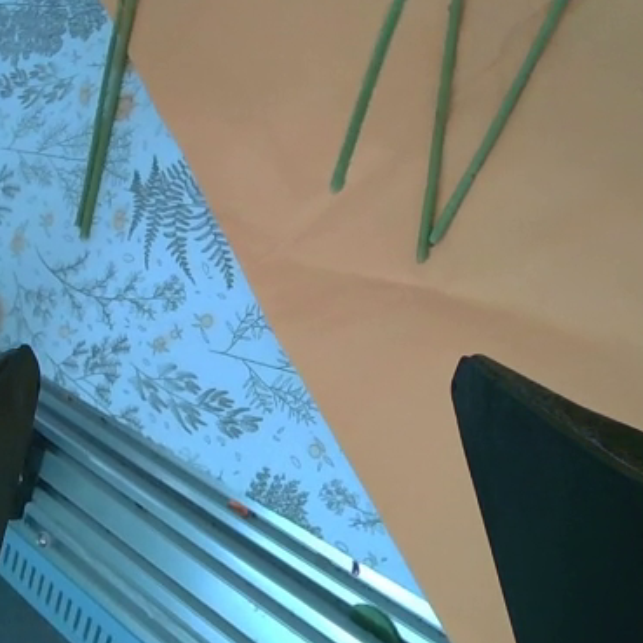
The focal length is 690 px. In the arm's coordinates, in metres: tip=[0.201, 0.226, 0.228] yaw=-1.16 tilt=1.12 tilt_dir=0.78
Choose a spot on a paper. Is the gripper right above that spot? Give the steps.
Paper: at (617, 260)
Where the gripper would land: (519, 368)
Offset right in the picture ≈ 0.045 m
Offset up in the picture ≈ 0.047 m
Picture right, in the arm's axes = (cos(yaw), sin(yaw)) = (cos(-1.16), sin(-1.16)) = (0.399, -0.917)
Picture up, in the arm's axes = (-sin(yaw), cos(yaw)) = (0.917, 0.399)
Move = offset right × picture right + offset up × picture up = 0.045 × (0.399, -0.917) + 0.047 × (0.917, 0.399) = (0.061, -0.023) m
New position = tip + move = (0.201, 0.226) + (0.061, -0.023) = (0.262, 0.203) m
Length of the move = √(0.061² + (-0.023)²) = 0.065 m
Lined up (within 0.02 m)? 0.065 ≥ 0.02, so no
